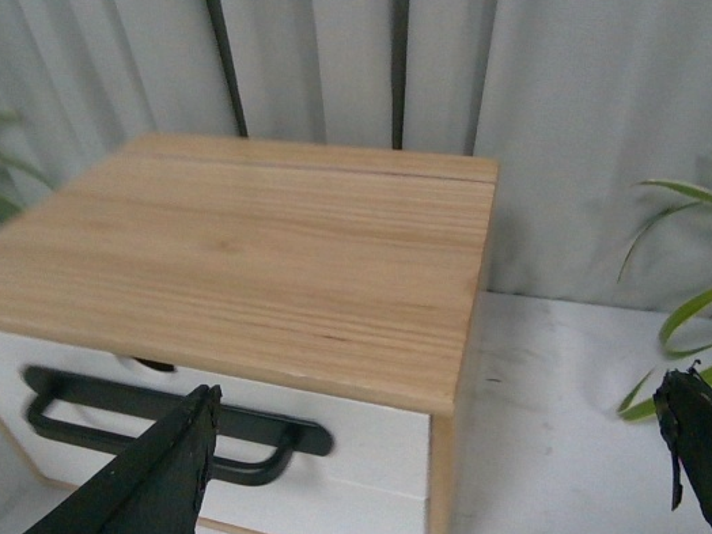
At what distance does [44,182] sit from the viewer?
699 mm

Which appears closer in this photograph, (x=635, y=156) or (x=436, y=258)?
(x=436, y=258)

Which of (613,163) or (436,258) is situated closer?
(436,258)

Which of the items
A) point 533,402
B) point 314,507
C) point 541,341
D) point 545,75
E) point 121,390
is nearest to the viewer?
point 121,390

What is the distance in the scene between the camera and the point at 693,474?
0.296 ft

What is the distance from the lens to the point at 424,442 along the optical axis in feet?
0.883

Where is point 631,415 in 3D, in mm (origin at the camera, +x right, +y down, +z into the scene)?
(235, 127, 452)

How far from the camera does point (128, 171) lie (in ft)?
1.501

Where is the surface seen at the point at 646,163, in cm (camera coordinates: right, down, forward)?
(25.5, -9.1, 46.5)

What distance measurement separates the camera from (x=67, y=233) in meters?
0.386

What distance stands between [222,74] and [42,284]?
0.980ft

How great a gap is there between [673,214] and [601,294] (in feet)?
0.407

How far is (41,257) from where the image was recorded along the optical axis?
1.192 feet

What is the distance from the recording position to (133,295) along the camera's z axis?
0.324 meters

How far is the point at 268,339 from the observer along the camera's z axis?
11.38 inches

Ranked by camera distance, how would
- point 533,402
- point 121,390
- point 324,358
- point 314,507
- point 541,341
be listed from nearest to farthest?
point 324,358, point 121,390, point 314,507, point 533,402, point 541,341

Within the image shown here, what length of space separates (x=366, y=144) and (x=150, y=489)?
18.04 inches

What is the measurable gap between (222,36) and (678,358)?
55.3cm

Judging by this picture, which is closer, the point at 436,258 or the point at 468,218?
the point at 436,258

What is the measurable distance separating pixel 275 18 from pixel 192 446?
1.499 ft

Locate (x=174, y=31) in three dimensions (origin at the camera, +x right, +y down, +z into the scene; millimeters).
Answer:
(-170, -221, 512)

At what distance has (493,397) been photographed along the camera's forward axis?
0.505m

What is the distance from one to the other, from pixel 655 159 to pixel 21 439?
56.7 cm
